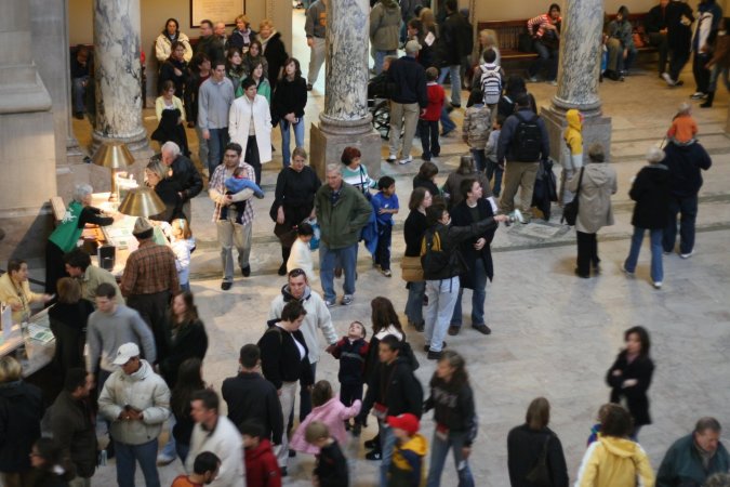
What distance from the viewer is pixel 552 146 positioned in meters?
16.9

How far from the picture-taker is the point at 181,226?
11.7 meters

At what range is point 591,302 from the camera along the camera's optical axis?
13.1m

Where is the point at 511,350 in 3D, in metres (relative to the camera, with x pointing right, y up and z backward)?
(1.32, -0.97, -12.02)

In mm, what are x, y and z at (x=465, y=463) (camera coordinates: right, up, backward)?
(699, -1530, -9219)

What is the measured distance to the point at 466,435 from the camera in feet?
29.9

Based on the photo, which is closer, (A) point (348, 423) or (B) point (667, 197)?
(A) point (348, 423)

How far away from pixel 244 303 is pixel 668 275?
174 inches

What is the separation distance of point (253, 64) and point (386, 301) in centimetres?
750

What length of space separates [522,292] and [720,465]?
196 inches

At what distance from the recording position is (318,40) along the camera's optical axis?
66.2 feet

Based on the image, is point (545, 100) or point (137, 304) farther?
point (545, 100)

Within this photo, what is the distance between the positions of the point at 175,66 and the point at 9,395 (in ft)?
31.7

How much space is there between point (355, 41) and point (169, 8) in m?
5.01

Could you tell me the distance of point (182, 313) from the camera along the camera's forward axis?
384 inches

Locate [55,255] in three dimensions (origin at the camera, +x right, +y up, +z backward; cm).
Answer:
(-268, -11, -1149)

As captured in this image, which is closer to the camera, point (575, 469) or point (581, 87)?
point (575, 469)

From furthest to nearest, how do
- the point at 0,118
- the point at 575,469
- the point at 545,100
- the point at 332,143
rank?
the point at 545,100 → the point at 332,143 → the point at 0,118 → the point at 575,469

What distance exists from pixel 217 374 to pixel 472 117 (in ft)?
17.7

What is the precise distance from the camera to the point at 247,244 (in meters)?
13.2

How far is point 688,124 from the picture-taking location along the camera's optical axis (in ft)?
46.5

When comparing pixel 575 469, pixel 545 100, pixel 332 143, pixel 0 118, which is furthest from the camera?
pixel 545 100

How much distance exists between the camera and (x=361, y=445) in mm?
10352
